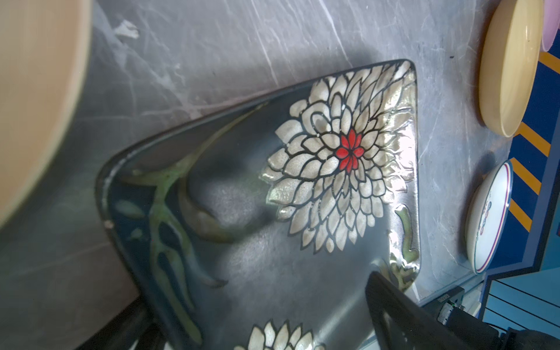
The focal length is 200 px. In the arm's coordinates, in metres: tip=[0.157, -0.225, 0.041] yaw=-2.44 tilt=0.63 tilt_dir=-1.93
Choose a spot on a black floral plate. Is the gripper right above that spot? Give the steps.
Black floral plate: at (255, 209)
Where the gripper would land: (249, 260)
Gap right in the picture ≈ 0.004 m
Gap up in the picture ≈ 0.028 m
Picture right, in the arm's axes = (cos(yaw), sin(yaw)) = (cos(-2.44), sin(-2.44)) = (-0.764, -0.645)
Picture up, in the arm's axes = (-sin(yaw), cos(yaw)) = (0.645, -0.764)
Move = gap right · picture right + gap up · picture up = 0.004 · (-0.764, -0.645) + 0.028 · (0.645, -0.764) = (0.015, -0.024) m
Target = tip + move = (0.157, -0.225) + (0.015, -0.024) = (0.172, -0.249) m
Distance to move = √(0.015² + (-0.024)²) = 0.028 m
Lined up (within 0.02 m)? 0.028 ≥ 0.02, so no
